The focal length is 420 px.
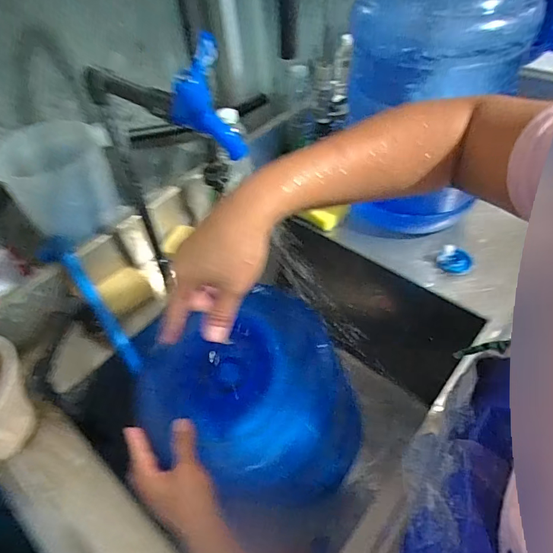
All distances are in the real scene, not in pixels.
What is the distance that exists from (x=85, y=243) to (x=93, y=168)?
12.0 cm

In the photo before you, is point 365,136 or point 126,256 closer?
point 365,136

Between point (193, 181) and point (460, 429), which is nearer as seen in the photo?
point (460, 429)

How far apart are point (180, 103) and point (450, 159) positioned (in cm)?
24.6

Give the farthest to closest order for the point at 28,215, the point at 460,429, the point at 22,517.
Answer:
the point at 28,215 → the point at 22,517 → the point at 460,429

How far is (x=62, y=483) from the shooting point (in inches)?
21.61

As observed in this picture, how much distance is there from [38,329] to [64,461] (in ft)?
0.66

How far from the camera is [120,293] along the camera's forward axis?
0.73m

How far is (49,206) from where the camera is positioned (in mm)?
629

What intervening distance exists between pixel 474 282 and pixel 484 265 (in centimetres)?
4.9

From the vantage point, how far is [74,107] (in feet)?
2.23

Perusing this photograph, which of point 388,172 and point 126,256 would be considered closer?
point 388,172

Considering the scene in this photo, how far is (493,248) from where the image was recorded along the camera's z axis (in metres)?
0.75

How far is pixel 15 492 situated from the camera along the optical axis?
519 millimetres

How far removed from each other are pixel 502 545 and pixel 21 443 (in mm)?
571

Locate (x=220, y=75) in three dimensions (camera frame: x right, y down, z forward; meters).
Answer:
(-0.118, -0.423, 0.875)

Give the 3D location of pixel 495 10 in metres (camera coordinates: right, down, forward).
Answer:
(0.273, -0.332, 0.518)

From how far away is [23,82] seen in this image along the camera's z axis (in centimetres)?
62.1

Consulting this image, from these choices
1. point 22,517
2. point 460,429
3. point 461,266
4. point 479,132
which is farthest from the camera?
point 461,266

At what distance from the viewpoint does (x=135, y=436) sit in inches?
18.75

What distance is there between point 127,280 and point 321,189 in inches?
20.13

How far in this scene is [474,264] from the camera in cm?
70.7

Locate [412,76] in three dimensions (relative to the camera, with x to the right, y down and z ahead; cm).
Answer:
(18.4, -26.9, 56.0)
